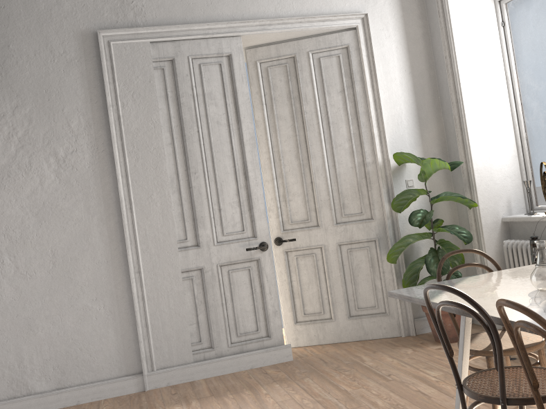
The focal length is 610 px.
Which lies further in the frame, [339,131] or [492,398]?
[339,131]

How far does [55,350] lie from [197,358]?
3.68 ft

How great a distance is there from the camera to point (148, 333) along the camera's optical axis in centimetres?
497

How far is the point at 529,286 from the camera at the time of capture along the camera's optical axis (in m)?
2.94

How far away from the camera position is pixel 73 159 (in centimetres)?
488

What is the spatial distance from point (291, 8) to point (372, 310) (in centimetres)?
279

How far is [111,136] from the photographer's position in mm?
4907

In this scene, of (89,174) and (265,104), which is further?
(265,104)

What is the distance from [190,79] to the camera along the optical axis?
16.9 feet

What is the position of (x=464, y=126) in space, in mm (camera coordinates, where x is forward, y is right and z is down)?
(5369, 1670, -684)

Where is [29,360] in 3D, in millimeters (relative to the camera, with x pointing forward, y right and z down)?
(4748, -1880, 1202)

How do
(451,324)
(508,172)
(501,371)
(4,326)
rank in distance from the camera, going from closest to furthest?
(501,371) < (4,326) < (451,324) < (508,172)

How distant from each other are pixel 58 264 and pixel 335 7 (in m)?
3.24

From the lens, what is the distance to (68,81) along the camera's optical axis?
16.0 ft

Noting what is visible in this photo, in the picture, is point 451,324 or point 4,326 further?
point 451,324

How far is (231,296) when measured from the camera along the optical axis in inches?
205

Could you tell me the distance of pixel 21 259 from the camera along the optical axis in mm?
4757

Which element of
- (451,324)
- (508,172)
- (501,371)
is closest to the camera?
(501,371)

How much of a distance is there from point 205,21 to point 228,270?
6.98 feet

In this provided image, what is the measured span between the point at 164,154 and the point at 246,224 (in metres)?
0.91

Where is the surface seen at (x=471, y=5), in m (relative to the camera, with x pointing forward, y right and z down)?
(5.41, 1.75, -1.76)

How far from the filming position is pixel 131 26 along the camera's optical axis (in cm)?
503

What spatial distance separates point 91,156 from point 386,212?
2584 millimetres
